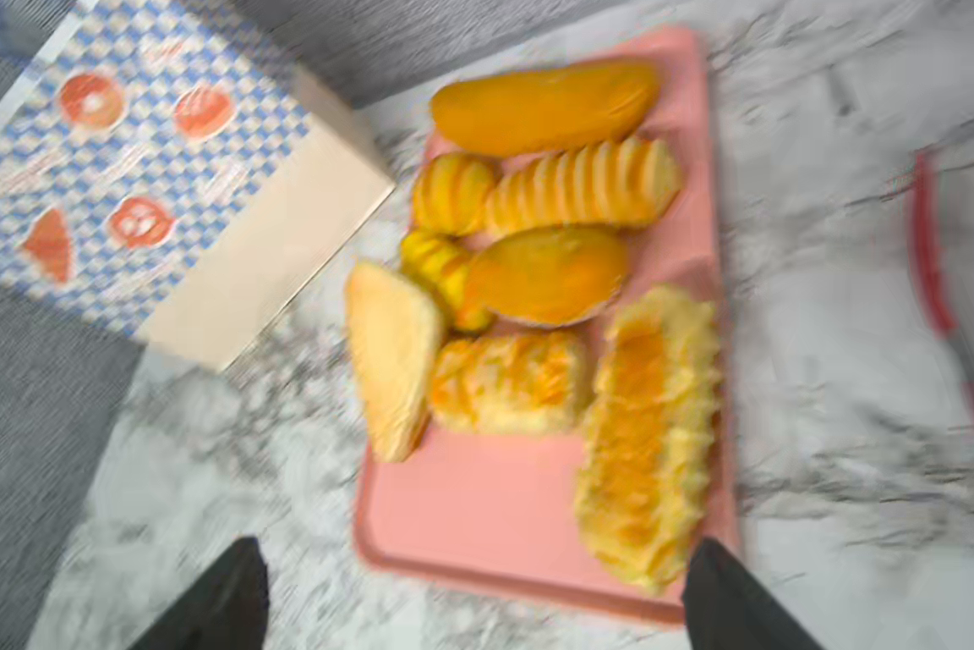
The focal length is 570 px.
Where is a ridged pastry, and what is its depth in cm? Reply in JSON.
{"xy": [649, 430], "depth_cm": 29.2}
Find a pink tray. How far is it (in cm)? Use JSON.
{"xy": [463, 518], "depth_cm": 38.1}
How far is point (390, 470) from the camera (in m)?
0.432
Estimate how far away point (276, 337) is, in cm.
60.6
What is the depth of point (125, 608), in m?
0.558
